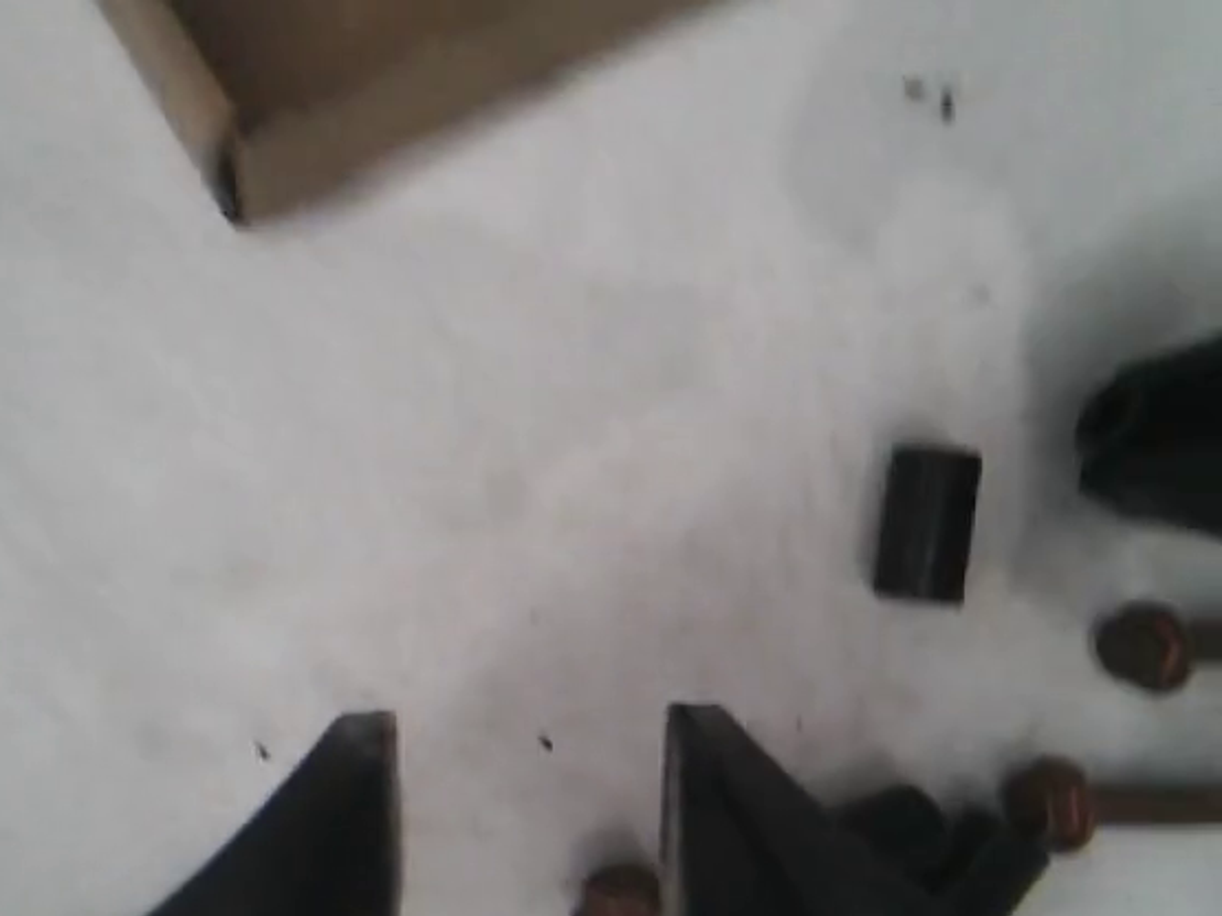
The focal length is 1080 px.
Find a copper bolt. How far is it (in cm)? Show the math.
Pixel: (1150, 648)
Edges: (1145, 690), (1169, 607)
Size in pixels = √((1169 − 1145)² + (690 − 607)²) = 86 px
True size ≈ 2.0 cm
Distance = focal length × true size / size in pixels = 1080 × 2.0 / 86 = 25.1 cm
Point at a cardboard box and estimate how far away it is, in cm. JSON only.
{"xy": [245, 71], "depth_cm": 23.6}
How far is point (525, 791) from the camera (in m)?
0.229
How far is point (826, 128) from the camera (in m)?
0.265
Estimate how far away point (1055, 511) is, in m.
0.264
